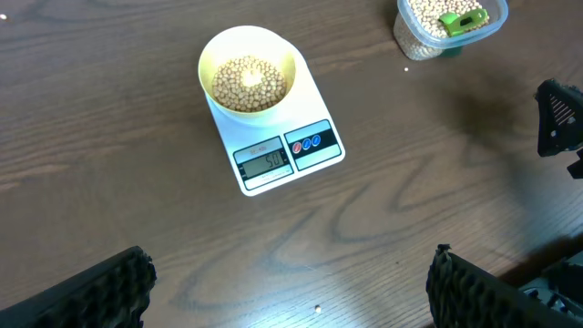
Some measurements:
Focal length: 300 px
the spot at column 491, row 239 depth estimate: 16.4 inches
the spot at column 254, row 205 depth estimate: 15.6 inches
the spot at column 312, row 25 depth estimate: 18.9 inches
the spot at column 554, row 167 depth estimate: 18.1 inches
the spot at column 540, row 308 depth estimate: 2.4 inches
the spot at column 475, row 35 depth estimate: 16.7 inches
